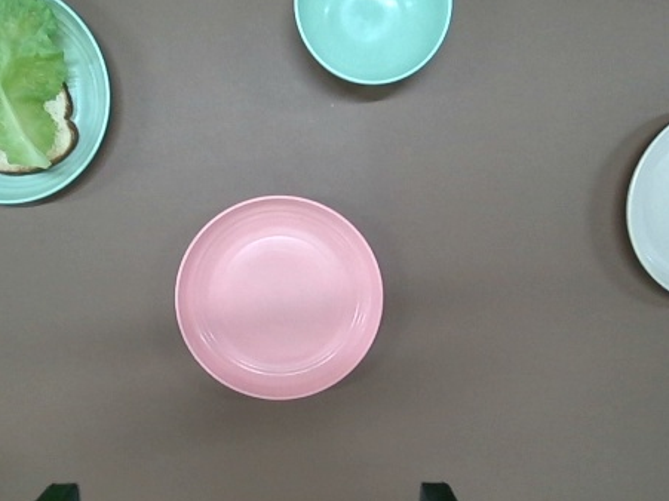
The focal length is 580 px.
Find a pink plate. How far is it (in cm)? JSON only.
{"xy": [279, 297], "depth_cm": 56.7}
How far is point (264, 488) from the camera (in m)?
0.599
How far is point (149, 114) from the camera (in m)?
0.545
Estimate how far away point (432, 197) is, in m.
0.561
